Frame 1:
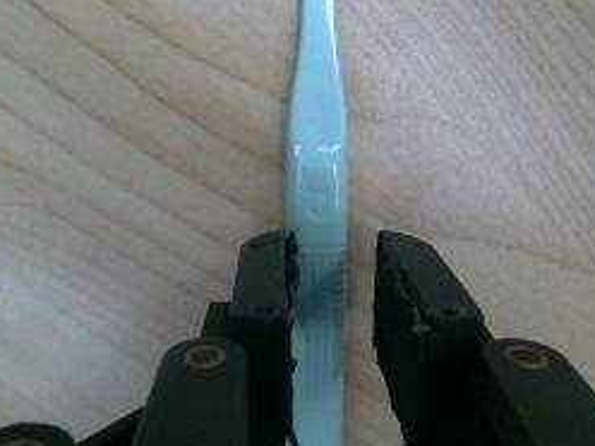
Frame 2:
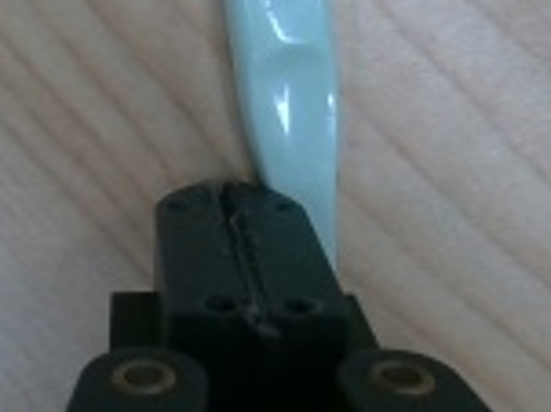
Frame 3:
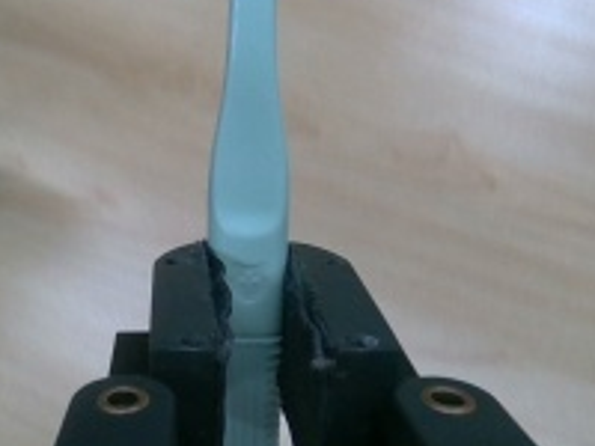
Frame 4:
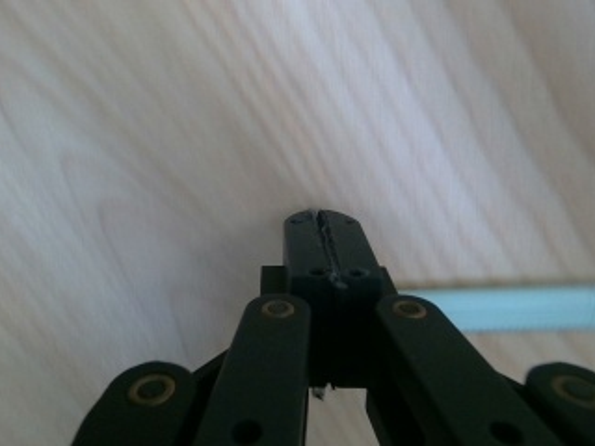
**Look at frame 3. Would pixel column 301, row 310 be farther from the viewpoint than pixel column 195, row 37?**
No

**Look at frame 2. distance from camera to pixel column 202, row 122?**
Approximately 10.3 centimetres

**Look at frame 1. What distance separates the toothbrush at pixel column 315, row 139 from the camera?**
Approximately 10.6 centimetres

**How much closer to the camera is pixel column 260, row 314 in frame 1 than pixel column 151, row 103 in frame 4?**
2.8 centimetres

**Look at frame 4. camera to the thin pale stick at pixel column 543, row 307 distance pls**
Approximately 11.8 centimetres

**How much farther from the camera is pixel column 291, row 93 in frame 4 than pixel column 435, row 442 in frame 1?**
2.5 centimetres

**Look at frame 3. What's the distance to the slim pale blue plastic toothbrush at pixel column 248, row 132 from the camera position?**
Approximately 9.5 centimetres

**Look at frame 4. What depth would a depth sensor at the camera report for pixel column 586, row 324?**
Approximately 12.0 centimetres

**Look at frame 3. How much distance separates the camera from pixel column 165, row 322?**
Approximately 7.8 centimetres

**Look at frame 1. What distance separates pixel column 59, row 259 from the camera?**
Approximately 11.0 centimetres

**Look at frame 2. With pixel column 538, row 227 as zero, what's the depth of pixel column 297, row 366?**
Approximately -3.6 centimetres

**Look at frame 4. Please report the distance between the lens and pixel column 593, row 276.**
Approximately 11.7 centimetres

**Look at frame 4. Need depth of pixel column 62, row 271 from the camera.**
Approximately 10.7 centimetres

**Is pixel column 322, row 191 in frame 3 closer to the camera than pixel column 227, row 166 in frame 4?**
No

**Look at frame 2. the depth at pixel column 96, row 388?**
Approximately 6.8 centimetres

